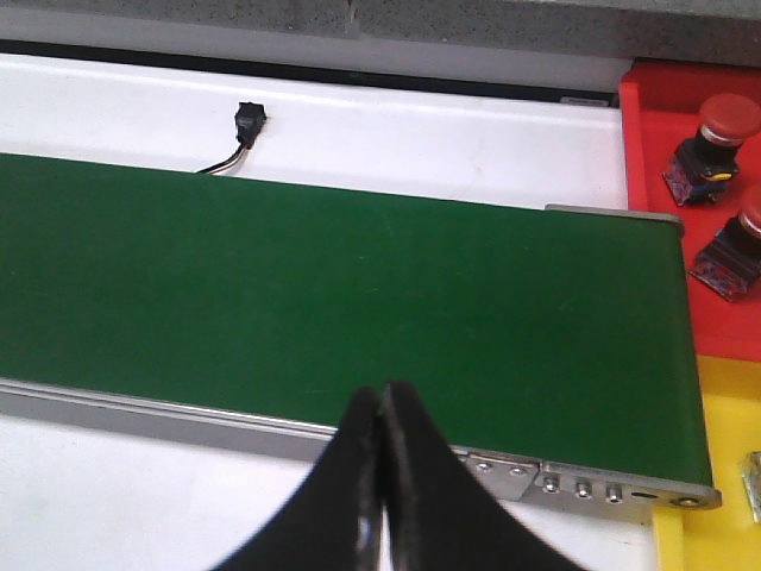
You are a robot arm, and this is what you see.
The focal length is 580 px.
> Is the direct distance between the red tray seen at (661, 94) and the gripper's fingertips over 800 mm? Answer in JSON.
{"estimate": false}
> Looking at the image, are the gripper's fingertips to the left or to the right of the red button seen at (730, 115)? Answer in JSON.
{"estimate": "left"}
